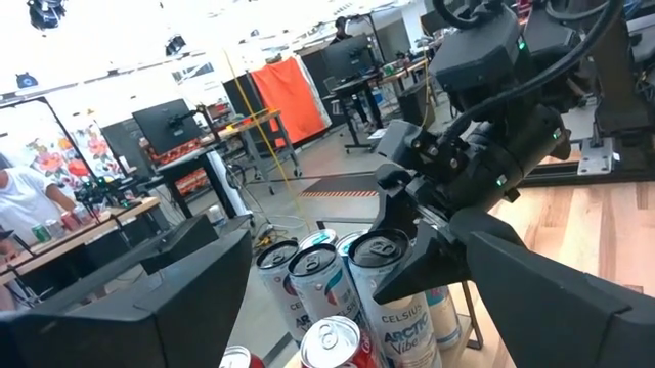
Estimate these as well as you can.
* **horizontal and vertical end effector correction for the tall can @ (x=323, y=286):** 17 mm to the left, 144 mm down
* **distance from camera to the canned beverage @ (x=338, y=347):** 263 mm
* **the canned beverage @ (x=338, y=347) in-plane end effector correction:** 4 mm to the left, 154 mm down
* **the tall can @ (x=323, y=286) forward separation from the jaw tips along the tool axis:** 172 mm
